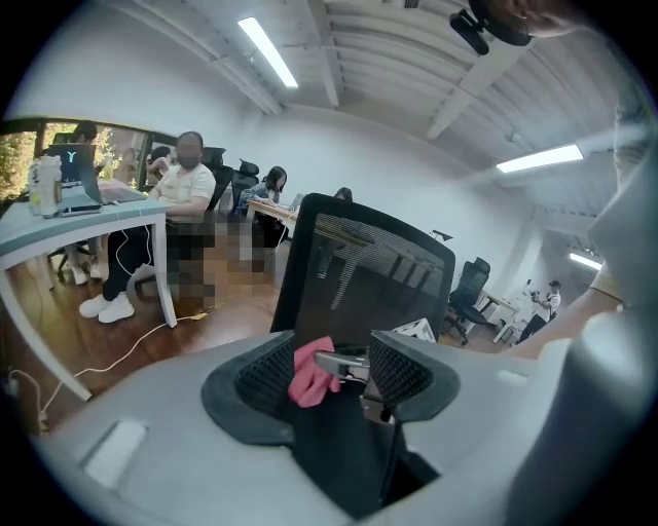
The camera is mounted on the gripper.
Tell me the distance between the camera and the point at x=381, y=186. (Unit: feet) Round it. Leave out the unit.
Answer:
8
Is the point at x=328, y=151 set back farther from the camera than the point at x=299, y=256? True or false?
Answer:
True.
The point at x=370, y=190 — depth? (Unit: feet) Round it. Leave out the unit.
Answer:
8
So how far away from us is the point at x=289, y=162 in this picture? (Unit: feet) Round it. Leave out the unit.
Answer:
8
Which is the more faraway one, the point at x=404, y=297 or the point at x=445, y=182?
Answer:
point at x=445, y=182
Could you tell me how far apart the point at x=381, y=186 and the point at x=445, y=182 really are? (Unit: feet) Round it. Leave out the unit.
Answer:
4
